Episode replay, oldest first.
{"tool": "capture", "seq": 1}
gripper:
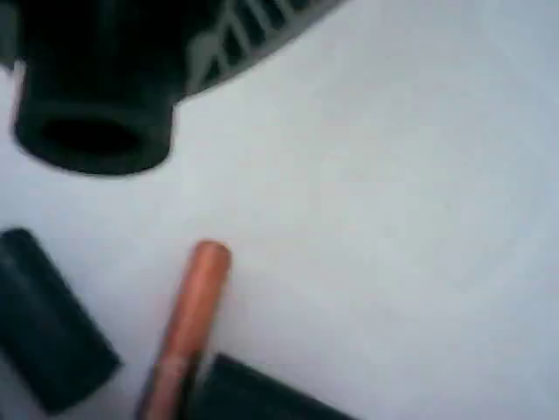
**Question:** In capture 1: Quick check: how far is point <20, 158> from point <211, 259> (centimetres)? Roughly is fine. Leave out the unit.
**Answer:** 12

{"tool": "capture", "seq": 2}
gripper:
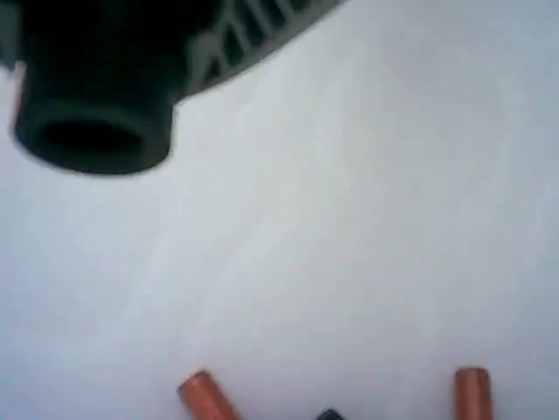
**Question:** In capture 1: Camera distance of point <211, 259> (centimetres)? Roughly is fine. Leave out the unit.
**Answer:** 23

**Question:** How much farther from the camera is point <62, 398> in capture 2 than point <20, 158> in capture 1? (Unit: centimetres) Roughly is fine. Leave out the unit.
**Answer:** 4

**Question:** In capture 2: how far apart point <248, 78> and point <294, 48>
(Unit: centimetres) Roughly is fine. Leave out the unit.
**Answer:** 3

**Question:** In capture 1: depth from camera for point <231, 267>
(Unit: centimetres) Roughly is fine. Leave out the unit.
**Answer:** 24

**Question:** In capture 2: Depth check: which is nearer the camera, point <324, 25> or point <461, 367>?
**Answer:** point <324, 25>

